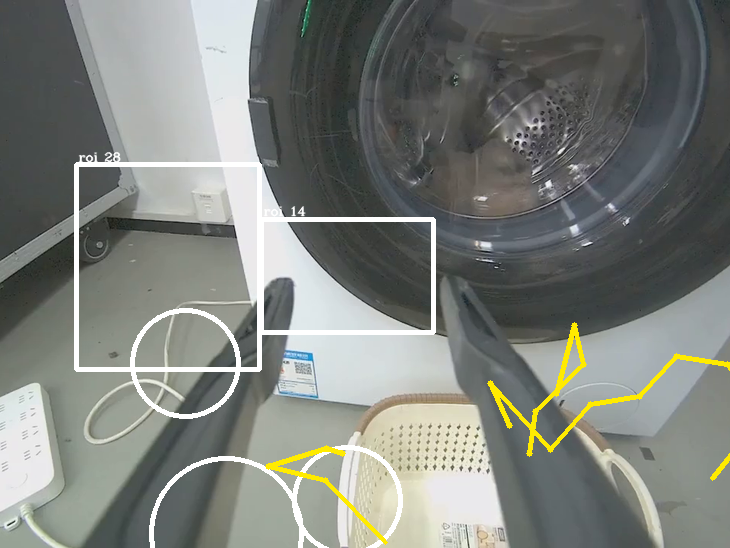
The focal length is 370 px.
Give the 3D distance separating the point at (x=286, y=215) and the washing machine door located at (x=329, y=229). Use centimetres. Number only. 4.9
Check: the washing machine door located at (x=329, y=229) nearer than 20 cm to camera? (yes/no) No.
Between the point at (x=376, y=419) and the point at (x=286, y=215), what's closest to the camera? point at (x=286, y=215)
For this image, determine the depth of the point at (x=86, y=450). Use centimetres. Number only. 60.0
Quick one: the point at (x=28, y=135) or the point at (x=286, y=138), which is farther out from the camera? point at (x=28, y=135)
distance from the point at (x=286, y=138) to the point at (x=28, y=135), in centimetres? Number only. 81.0
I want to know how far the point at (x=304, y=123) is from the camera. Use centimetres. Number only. 34.7
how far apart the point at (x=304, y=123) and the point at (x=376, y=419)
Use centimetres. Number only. 35.1
